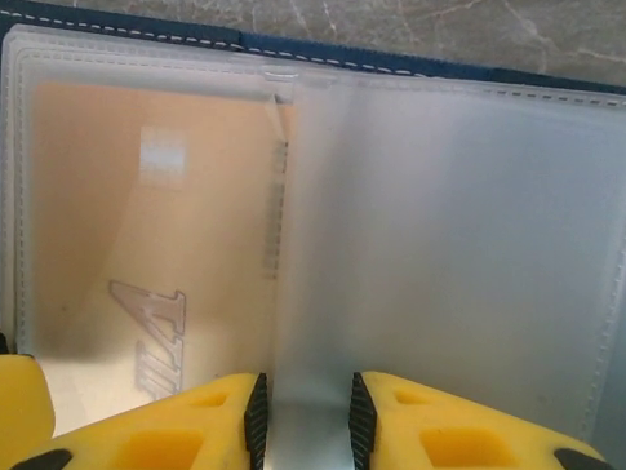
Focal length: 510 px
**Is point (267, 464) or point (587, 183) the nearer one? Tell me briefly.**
Closer: point (587, 183)

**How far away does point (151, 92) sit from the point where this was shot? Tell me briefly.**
The camera is 8.7 cm from point (151, 92).

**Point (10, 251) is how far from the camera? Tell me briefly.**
Close to 10.3 cm.

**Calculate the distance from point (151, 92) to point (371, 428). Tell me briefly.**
Roughly 6.7 cm.

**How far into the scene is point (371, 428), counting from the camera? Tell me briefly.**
Somewhere near 8.2 cm.

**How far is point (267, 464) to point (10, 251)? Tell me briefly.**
roughly 6.7 cm

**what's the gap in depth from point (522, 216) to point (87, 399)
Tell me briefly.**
Around 2.6 cm deeper.

